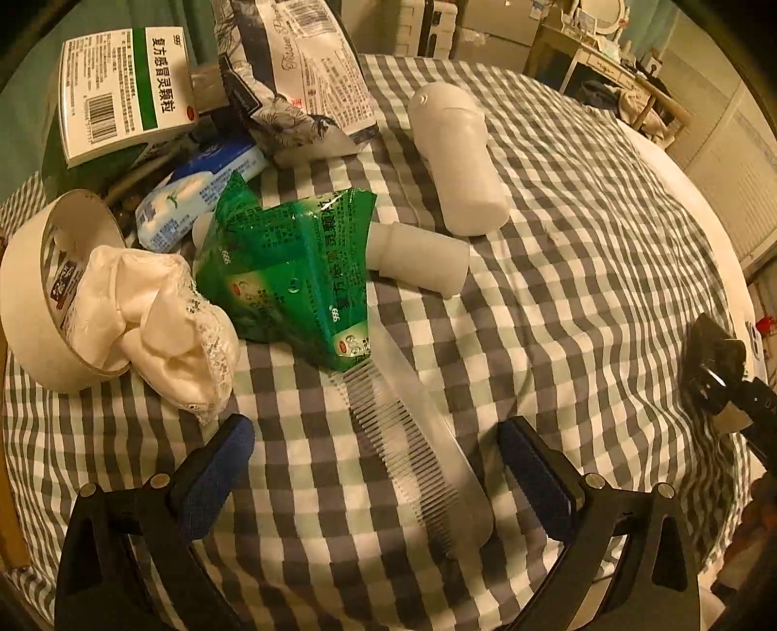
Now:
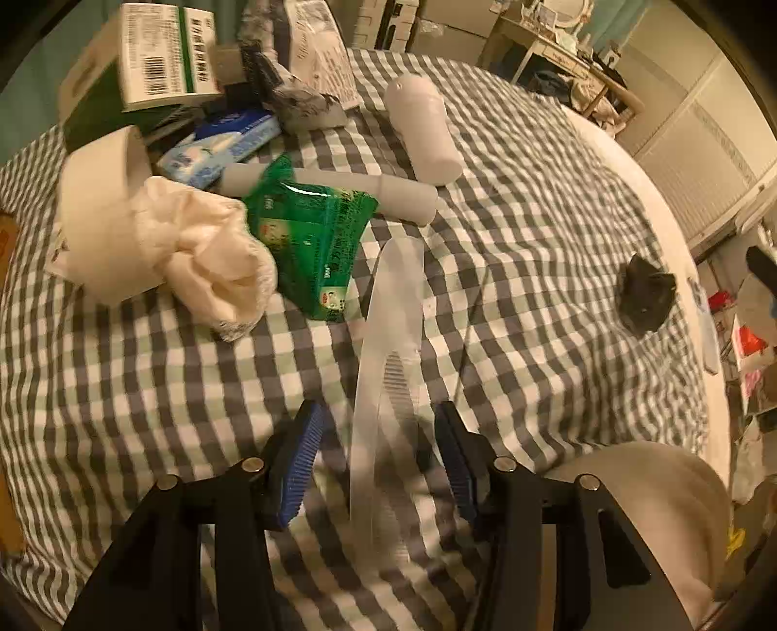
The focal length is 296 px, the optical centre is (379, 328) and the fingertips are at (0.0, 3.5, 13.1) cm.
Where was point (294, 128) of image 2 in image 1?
[287, 160]
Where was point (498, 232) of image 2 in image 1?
[551, 307]
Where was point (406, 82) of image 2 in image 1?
[434, 93]
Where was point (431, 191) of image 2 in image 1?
[461, 247]
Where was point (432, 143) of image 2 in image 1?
[466, 176]
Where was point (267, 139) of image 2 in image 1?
[251, 177]
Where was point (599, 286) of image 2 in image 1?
[664, 361]
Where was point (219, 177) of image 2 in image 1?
[190, 231]
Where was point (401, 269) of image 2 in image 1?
[410, 371]
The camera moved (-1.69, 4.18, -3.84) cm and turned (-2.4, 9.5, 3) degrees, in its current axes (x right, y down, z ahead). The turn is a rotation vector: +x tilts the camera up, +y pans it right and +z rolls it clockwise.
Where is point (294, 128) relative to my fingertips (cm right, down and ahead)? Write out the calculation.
Match in image 1: (287, 160)
Lens distortion: large, but it mostly cancels out here
With the camera's turn undone = (287, 160) rotated by (2.4, -9.5, -3) degrees = (216, 137)
Parallax in x = 216 - 294 = -78 px
Pixels from centre = 216 - 379 = -163 px
Depth = (focal length * move right - pixels from centre * move ahead) / parallax = (296 * (-1.69) - (-163) * (-3.84)) / (-78) = (-500.24 - 625.92) / (-78) = -1126.16 / (-78) = 14.4 cm
Right of the camera ≈ -5.2 cm
Down from the camera ≈ -12.1 cm
Offset = (right, down, depth) - fingertips = (-5.2, -12.1, 14.4) - (0.0, 3.5, 13.1) = (-5.2, -15.6, 1.3) cm
Between the fingers? no
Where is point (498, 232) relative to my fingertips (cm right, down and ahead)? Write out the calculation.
Match in image 1: (551, 307)
Lens distortion: too large to triangulate
Estimated depth ≈ 17.1 cm
Right of the camera ≈ 7.6 cm
Down from the camera ≈ -6.1 cm
Offset = (right, down, depth) - fingertips = (7.6, -6.1, 17.1) - (0.0, 3.5, 13.1) = (7.6, -9.6, 4.0) cm
Between the fingers? no
